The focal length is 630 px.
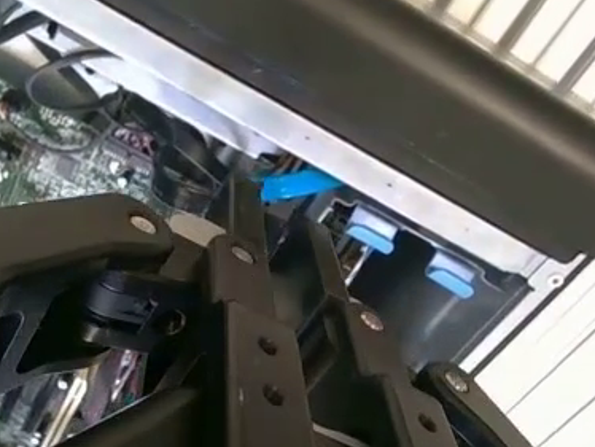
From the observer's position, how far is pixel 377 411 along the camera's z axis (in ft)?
0.317

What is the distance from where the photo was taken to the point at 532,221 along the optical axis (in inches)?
7.44

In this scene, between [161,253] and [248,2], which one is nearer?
[161,253]

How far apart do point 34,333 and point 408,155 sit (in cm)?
11.8

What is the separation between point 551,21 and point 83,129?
0.812 feet

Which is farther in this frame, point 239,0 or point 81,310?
point 239,0

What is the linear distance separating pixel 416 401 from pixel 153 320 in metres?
0.048

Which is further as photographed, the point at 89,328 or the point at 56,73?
the point at 56,73

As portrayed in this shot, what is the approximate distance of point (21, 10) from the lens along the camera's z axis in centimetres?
22.5

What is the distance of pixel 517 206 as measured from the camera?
0.187 m

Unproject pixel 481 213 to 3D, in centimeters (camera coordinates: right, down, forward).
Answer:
(5.3, -0.3, 18.9)

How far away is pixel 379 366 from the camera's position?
11.1cm

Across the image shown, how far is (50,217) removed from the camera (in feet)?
0.320

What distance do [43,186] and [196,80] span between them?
0.220 meters

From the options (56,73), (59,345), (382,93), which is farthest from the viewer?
(56,73)

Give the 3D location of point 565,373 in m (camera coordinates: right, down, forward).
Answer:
(0.175, 0.098, 0.422)

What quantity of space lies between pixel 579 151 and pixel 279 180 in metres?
0.086

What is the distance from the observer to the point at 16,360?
0.294 ft

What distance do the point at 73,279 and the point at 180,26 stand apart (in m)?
0.094

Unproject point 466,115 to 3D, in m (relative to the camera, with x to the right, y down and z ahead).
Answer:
(0.046, -0.029, 0.177)

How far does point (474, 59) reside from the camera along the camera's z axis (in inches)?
6.97

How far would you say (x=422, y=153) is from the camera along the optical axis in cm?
18.1

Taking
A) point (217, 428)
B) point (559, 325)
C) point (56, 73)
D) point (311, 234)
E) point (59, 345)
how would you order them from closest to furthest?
point (217, 428) → point (59, 345) → point (311, 234) → point (56, 73) → point (559, 325)
